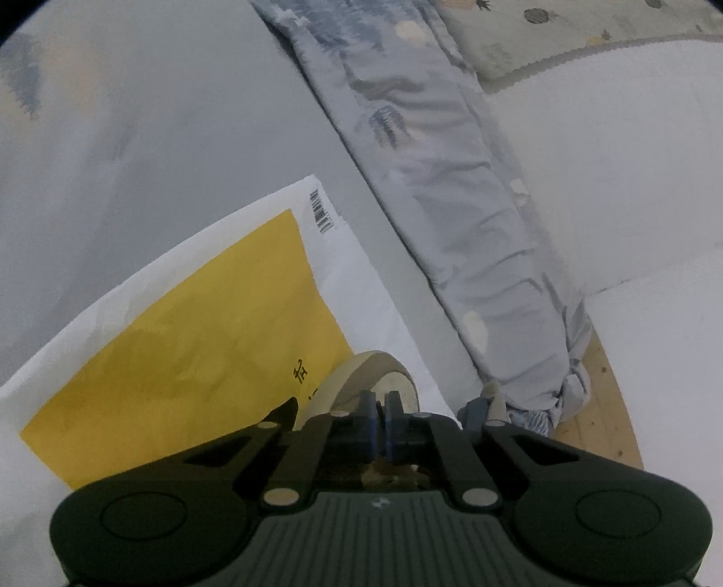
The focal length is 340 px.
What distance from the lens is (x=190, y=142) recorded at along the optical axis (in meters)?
0.160

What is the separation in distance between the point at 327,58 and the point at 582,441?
1.216 m

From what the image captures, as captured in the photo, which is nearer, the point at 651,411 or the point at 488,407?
the point at 488,407

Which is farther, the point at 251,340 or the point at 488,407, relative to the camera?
the point at 488,407

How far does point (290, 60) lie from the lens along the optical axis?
32.0 cm

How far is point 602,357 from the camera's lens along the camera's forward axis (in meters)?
1.090

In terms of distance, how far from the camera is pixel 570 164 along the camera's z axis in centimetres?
104.2

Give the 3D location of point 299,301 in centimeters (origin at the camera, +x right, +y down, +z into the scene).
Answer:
(-5.0, -1.0, 20.6)

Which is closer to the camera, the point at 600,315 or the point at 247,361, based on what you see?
the point at 247,361

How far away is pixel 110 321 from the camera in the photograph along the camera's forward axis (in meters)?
0.091

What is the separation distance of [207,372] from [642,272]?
5.851 feet

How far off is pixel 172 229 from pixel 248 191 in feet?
0.246

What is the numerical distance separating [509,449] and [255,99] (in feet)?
1.009

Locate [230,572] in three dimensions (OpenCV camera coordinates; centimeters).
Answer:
(-2.3, 4.0, 3.8)

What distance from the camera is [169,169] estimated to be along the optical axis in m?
0.143

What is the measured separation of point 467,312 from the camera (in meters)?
0.704

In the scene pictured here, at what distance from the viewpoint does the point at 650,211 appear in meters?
1.078

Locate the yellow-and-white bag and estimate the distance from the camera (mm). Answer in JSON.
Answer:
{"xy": [190, 343], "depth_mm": 126}
